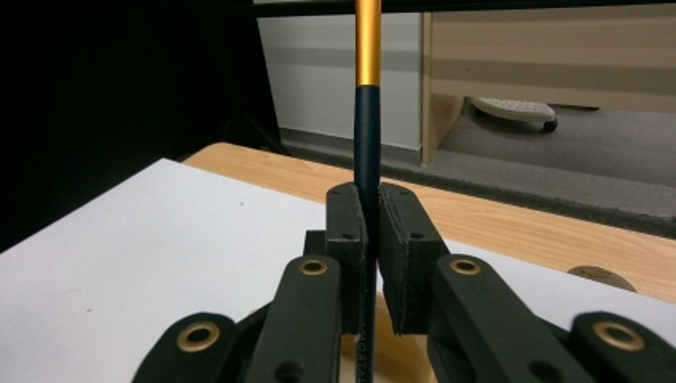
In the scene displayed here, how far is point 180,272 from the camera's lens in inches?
12.75

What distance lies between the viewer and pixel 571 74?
3.632ft

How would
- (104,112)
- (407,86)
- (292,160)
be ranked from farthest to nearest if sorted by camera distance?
(407,86)
(104,112)
(292,160)

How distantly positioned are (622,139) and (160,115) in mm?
1845

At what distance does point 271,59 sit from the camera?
1.589 m

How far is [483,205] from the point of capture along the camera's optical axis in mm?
378

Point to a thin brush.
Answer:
(367, 136)

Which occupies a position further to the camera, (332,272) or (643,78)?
(643,78)

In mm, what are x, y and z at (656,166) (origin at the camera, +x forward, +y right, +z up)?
(1333, 1240, 100)

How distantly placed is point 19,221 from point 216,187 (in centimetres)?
68.6

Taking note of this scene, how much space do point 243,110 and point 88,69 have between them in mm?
505

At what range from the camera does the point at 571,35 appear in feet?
3.444

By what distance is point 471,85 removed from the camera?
1.271 m

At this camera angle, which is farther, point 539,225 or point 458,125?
point 458,125

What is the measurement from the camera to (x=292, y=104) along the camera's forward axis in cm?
168.8

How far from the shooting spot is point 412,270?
0.248 ft

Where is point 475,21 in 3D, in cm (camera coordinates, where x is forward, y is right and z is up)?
(114.6, 46.5, 56.9)

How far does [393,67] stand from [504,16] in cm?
40.4
